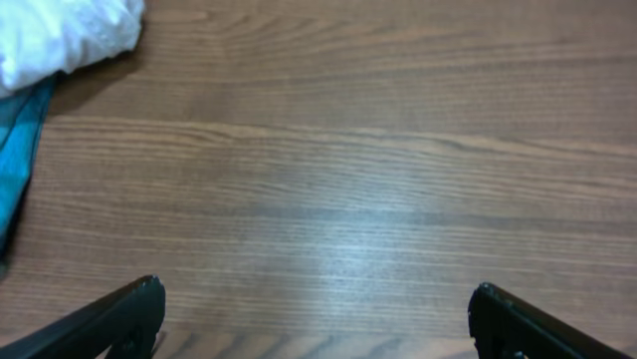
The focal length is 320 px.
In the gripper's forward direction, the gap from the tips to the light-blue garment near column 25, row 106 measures 7.0 in.
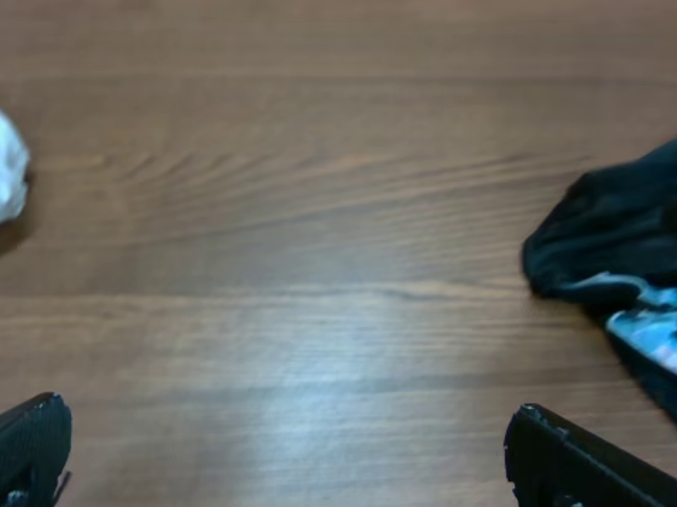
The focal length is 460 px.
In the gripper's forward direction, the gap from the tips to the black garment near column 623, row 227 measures 11.1 in.
